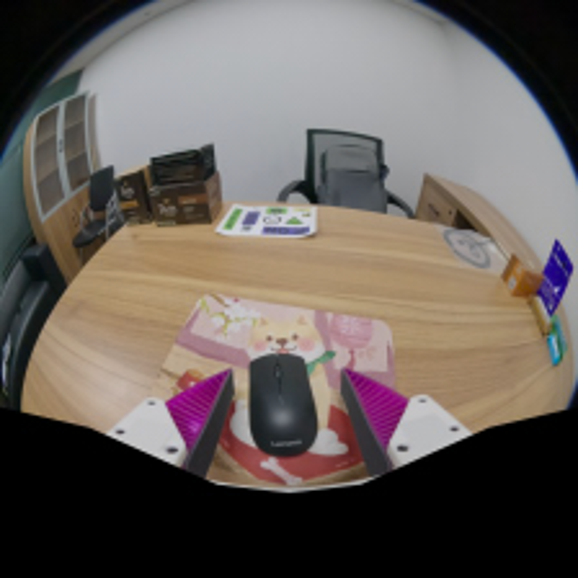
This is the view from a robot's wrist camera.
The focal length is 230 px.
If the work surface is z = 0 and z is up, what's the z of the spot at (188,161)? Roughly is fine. Measured up from the work surface, the spot at (188,161) is at 6 inches.
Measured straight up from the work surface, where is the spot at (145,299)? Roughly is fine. Measured up from the work surface, the spot at (145,299) is at 0 inches.
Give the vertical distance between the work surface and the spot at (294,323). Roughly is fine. Relative to the work surface, the height of the spot at (294,323) is 0 inches.
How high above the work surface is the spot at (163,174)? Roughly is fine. Measured up from the work surface, the spot at (163,174) is at 5 inches.
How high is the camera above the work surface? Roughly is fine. The camera is 9 inches above the work surface.
